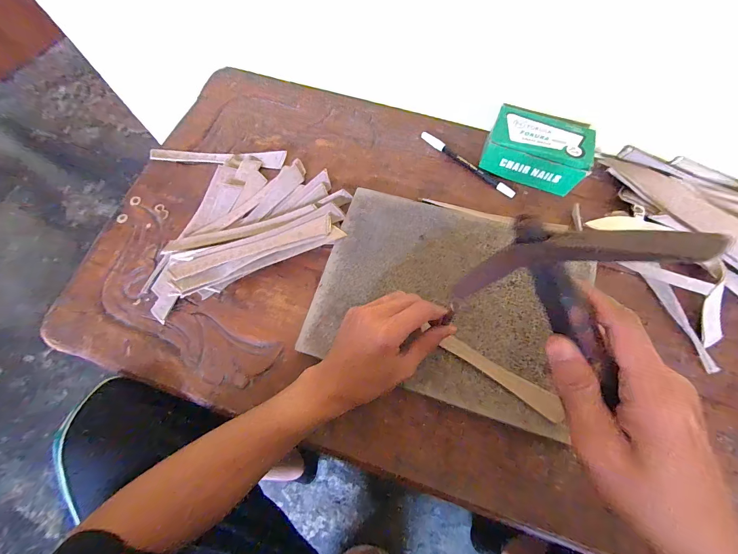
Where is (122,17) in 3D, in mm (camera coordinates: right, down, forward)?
(-516, -542, 675)

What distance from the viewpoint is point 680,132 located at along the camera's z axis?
2.098 ft

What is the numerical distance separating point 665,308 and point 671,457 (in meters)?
0.285

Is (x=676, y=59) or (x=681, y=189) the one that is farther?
(x=676, y=59)

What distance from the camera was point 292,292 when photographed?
1.235ft

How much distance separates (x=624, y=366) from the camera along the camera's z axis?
0.563 ft

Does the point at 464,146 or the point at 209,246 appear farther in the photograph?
the point at 464,146

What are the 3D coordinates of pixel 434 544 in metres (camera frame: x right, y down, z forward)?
(0.128, 0.520, 0.629)

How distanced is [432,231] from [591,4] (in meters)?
0.679

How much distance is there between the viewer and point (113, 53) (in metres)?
0.689

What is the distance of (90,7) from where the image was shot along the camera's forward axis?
0.625m

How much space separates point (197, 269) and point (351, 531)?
60.5cm

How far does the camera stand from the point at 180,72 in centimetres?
80.5

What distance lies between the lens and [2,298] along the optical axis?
80.5cm

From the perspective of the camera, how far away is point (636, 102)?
0.700 m

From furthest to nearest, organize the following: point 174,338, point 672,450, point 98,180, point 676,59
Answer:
point 98,180 > point 676,59 > point 174,338 > point 672,450

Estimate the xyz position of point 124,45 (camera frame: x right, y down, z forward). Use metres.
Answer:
(-0.526, -0.497, 0.695)

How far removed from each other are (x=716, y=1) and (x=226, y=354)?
3.221ft

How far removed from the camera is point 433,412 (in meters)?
0.335

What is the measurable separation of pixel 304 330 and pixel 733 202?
0.533 meters

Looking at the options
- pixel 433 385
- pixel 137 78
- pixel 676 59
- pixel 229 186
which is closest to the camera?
pixel 433 385

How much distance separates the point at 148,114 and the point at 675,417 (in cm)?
103.2

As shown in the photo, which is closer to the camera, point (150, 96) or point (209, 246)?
point (209, 246)
